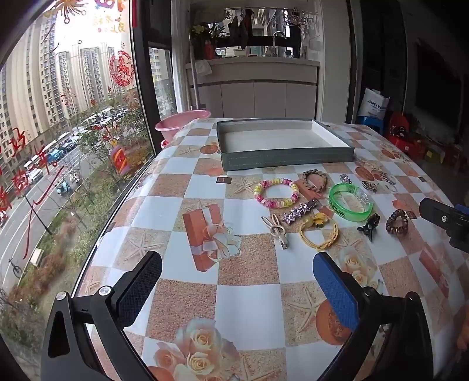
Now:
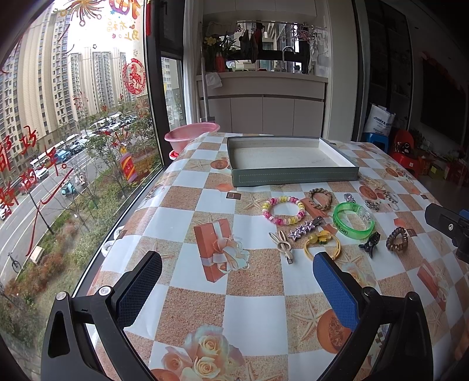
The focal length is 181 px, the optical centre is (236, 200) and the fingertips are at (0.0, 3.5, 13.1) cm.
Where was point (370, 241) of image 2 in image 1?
[369, 223]
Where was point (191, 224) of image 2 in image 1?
[180, 211]
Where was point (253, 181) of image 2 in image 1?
[243, 164]
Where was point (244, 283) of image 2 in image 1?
[236, 271]
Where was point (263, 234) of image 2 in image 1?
[255, 219]
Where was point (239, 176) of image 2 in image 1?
[229, 159]
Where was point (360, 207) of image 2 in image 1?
[357, 189]
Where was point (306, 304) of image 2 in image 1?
[303, 292]
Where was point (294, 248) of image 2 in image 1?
[288, 232]
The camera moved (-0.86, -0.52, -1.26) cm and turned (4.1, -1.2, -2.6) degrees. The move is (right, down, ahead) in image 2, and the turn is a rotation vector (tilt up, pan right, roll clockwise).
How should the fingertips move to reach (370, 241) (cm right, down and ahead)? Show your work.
In image 1: (369, 223)
Lens distortion: too large to triangulate
Depth by eye: about 19.0 cm
Right of the camera: about 18.1 cm
Down from the camera: about 5.5 cm
From the fingertips = (right, down, depth) - fingertips = (18.1, 5.5, 19.0) - (0.0, 3.5, 13.1) = (18.1, 2.0, 5.9) cm
Is that point where the fingertips would close? no
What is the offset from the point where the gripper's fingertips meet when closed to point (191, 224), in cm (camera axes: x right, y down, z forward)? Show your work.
In image 1: (180, 211)
Lens distortion: small
Corrected for the turn = (180, 211) rotated by (-4.1, 1.2, 2.6) degrees = (183, 221)
Shift in x = 183 - 191 = -8 px, too small to triangulate
Depth by eye: about 25.6 cm
Right of the camera: about -6.5 cm
Down from the camera: about 3.5 cm
From the fingertips = (right, down, depth) - fingertips = (-6.5, 3.5, 25.6) - (0.0, 3.5, 13.1) = (-6.5, 0.0, 12.5) cm
Is that point where the fingertips would close? no
